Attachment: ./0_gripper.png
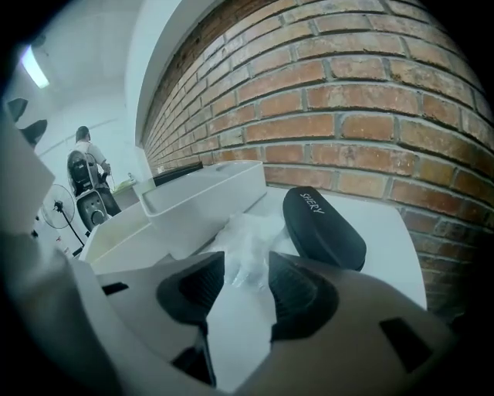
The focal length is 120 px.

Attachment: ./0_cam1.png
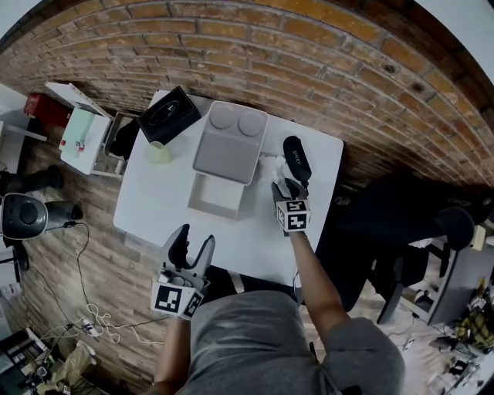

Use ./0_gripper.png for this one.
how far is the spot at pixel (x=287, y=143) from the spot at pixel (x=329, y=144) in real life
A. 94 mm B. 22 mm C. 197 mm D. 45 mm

A

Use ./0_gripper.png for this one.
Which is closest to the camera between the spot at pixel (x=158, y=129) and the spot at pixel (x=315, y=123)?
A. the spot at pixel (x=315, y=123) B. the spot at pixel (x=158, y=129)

A

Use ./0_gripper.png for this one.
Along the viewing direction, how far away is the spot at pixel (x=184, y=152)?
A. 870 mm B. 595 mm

B

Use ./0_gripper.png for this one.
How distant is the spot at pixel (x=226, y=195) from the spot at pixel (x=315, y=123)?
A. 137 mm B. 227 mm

B

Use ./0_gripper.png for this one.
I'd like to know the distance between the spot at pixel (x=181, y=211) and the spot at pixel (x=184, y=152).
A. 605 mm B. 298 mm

A

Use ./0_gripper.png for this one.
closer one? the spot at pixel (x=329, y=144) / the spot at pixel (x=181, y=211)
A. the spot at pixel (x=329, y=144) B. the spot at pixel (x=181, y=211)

B

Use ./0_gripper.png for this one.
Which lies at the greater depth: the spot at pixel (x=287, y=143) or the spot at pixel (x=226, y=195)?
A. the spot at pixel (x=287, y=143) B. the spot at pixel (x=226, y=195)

A

